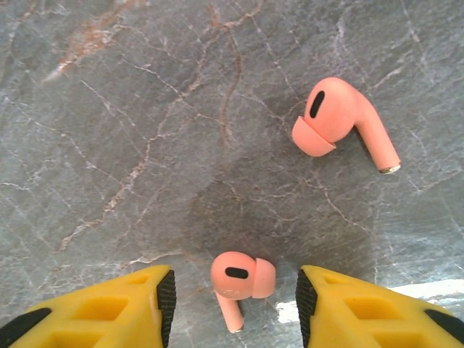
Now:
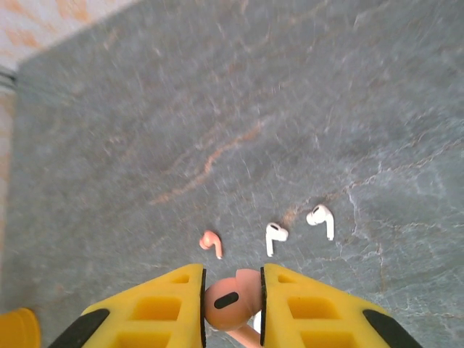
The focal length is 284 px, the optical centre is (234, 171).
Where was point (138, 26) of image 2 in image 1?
out of view
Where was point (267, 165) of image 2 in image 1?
out of view
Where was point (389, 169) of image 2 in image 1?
out of view
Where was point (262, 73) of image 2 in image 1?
out of view
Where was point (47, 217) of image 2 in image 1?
out of view
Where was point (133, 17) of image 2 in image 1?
out of view
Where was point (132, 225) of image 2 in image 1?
[19, 166]
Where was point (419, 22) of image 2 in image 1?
out of view
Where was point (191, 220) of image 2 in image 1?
[221, 76]
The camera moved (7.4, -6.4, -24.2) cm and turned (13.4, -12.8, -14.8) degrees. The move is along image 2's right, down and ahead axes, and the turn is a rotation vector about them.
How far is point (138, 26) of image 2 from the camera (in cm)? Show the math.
Same point in image 1: out of view, so can't triangulate
Estimated depth ≈ 42.6 cm
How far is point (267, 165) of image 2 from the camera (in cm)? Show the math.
Same point in image 1: out of view, so can't triangulate
Estimated depth ≈ 30.3 cm
